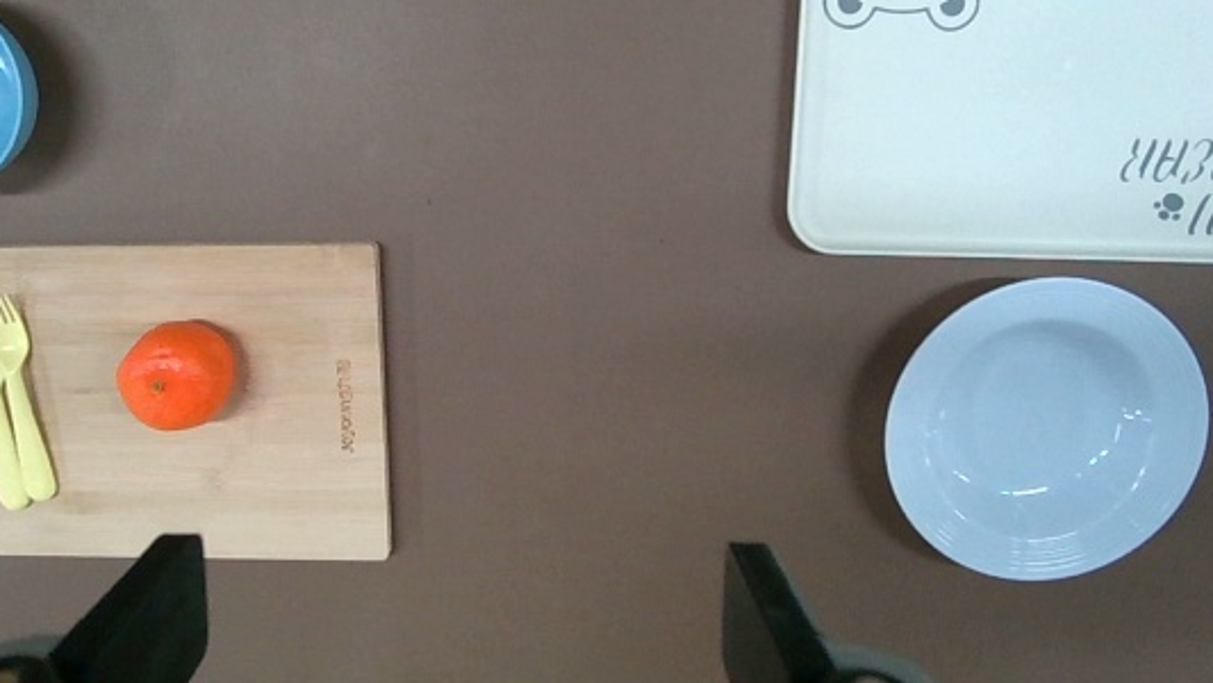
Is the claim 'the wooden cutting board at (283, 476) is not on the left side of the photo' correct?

no

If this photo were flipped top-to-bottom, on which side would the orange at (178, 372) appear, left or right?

left

